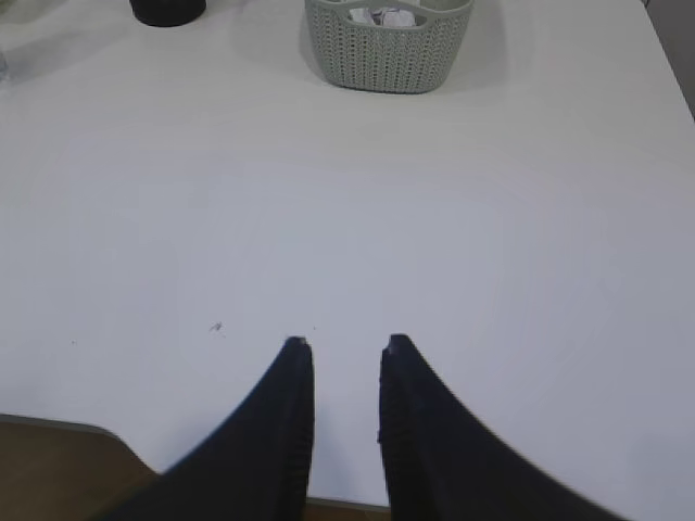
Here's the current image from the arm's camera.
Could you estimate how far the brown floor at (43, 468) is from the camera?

The brown floor at (43, 468) lies at roughly 0.312 m from the camera.

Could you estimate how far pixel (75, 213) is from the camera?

Pixel (75, 213) lies at roughly 0.418 m from the camera.

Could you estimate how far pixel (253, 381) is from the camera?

Pixel (253, 381) lies at roughly 0.338 m from the camera.

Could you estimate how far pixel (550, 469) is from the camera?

Pixel (550, 469) lies at roughly 0.309 m from the camera.

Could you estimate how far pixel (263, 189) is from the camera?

Pixel (263, 189) lies at roughly 0.436 m from the camera.

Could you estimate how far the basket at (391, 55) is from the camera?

The basket at (391, 55) lies at roughly 0.469 m from the camera.

